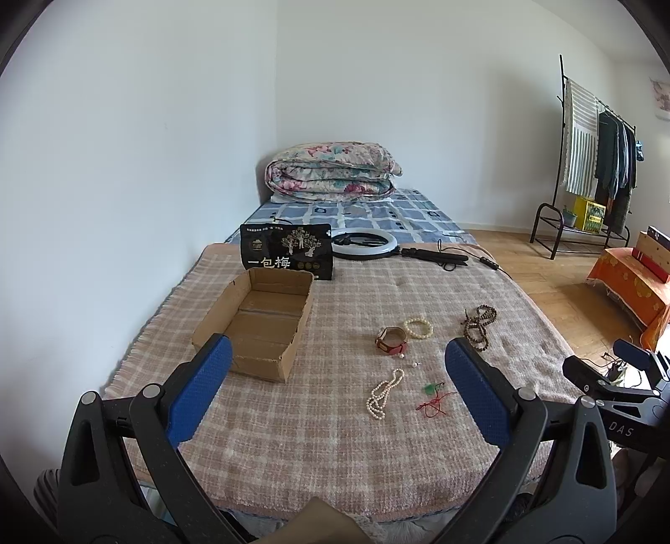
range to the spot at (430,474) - 22.8 centimetres.
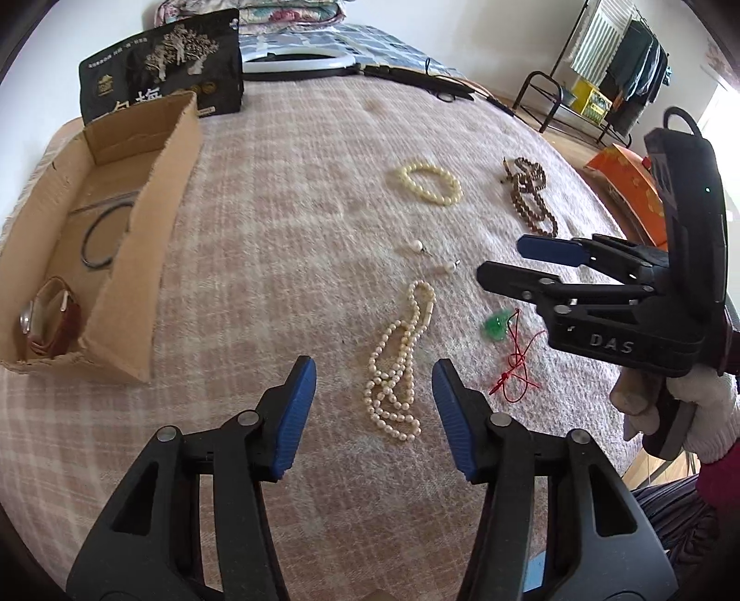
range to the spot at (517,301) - 20.1 centimetres.
